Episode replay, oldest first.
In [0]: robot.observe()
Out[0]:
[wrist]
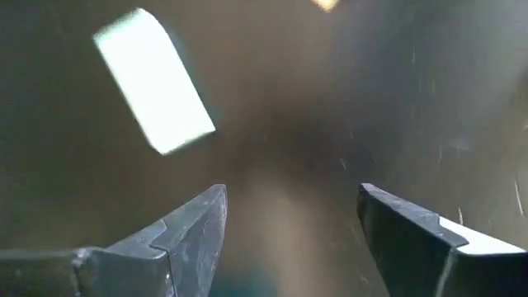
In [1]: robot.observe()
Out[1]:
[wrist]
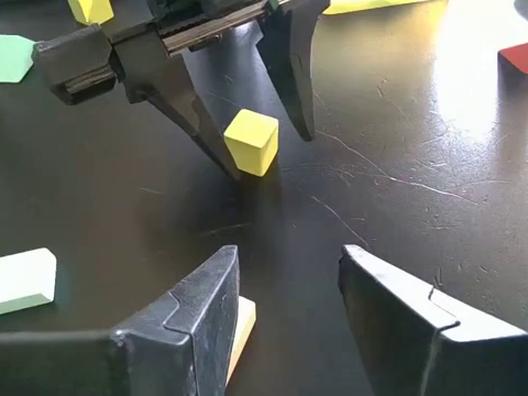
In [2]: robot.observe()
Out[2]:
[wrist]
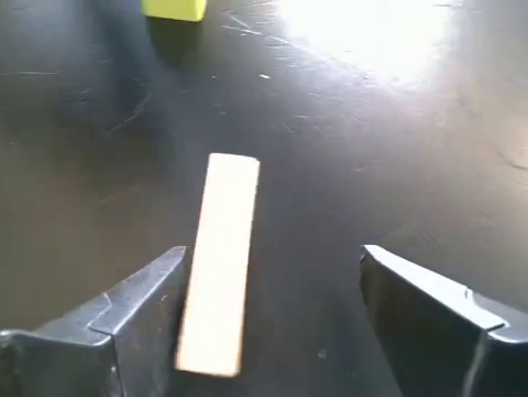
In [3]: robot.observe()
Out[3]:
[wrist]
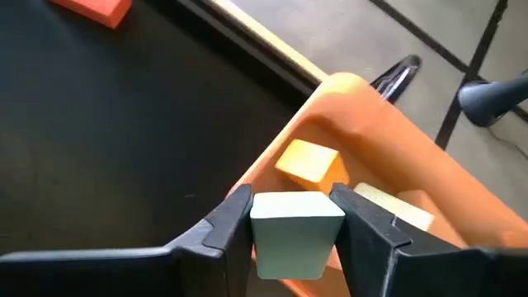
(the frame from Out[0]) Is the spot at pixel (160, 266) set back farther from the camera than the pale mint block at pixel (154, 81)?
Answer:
no
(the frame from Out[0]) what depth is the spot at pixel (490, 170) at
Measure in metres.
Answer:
about 0.140 m
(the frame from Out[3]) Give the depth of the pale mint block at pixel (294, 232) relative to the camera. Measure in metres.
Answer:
about 0.088 m
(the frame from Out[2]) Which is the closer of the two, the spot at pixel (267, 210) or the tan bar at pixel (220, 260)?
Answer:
the tan bar at pixel (220, 260)
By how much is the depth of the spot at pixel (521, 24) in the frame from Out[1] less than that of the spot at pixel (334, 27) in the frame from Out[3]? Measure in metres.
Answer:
0.940 m
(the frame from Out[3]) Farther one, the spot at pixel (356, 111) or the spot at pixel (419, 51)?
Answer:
the spot at pixel (419, 51)
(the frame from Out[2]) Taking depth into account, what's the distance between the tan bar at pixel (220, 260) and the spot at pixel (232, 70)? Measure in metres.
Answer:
about 0.103 m
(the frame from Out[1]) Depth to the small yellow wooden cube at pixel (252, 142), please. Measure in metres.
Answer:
about 0.236 m
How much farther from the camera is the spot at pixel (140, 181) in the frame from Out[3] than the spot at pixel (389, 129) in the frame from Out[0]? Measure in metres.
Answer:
0.052 m
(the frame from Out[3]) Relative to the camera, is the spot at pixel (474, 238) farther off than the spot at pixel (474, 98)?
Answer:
no
